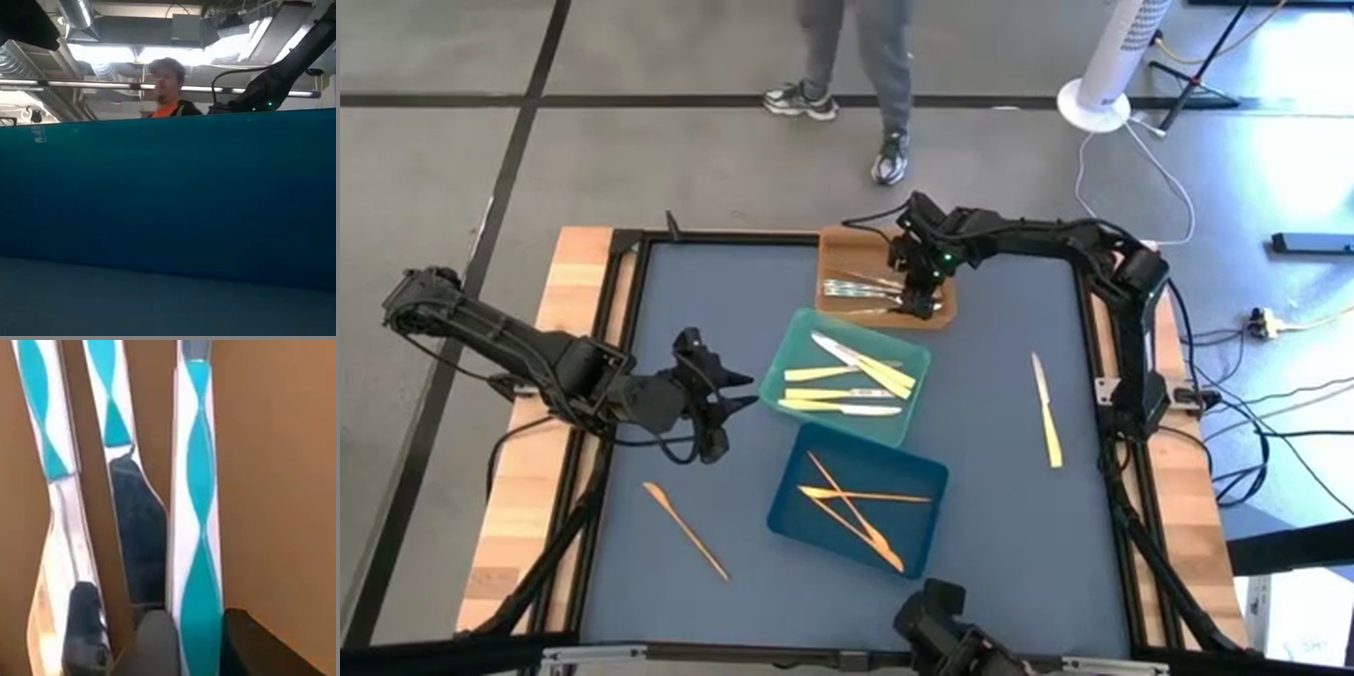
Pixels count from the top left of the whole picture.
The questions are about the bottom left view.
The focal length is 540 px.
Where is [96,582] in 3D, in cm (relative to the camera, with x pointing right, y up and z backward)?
(-1.4, -1.5, -10.6)

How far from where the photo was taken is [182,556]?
0.102 meters

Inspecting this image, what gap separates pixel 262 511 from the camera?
4.53 inches

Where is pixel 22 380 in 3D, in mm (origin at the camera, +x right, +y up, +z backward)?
(-29, 25, -108)

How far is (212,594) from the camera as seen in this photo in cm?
10.1

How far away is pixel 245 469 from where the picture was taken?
4.55 inches

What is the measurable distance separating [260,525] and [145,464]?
28mm

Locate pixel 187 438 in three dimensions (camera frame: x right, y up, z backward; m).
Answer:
(0.004, 0.013, -0.105)

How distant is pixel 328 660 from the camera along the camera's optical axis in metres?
0.113

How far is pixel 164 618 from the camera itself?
3.88 inches

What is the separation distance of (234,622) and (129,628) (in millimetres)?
22

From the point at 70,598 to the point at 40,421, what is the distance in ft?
0.117

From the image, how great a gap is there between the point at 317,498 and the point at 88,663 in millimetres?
59

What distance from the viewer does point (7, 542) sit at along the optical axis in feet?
0.356

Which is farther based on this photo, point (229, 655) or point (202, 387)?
point (202, 387)

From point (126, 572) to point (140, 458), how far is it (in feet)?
0.076

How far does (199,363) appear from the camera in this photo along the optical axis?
0.109m

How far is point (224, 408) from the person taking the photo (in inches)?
4.58

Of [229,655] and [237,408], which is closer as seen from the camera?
[229,655]
